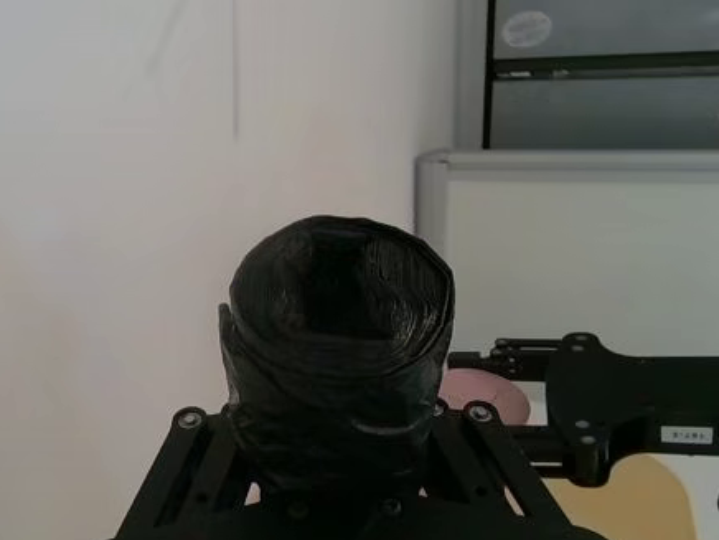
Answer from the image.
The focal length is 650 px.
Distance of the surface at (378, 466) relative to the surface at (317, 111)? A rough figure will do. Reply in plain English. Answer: Around 378 mm, point to point.
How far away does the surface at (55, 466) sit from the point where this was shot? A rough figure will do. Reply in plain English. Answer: Depth: 241 mm.
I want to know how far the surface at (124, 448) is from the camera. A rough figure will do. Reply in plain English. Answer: Depth: 287 mm.
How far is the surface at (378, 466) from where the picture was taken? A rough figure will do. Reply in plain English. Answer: About 129 mm from the camera.
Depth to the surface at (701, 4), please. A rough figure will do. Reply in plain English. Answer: Maybe 1011 mm.
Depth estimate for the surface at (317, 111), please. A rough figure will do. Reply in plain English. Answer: 472 mm.
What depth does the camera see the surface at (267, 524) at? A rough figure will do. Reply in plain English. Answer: 114 mm.
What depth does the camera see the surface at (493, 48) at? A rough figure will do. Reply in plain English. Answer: The surface at (493, 48) sits about 1079 mm away.
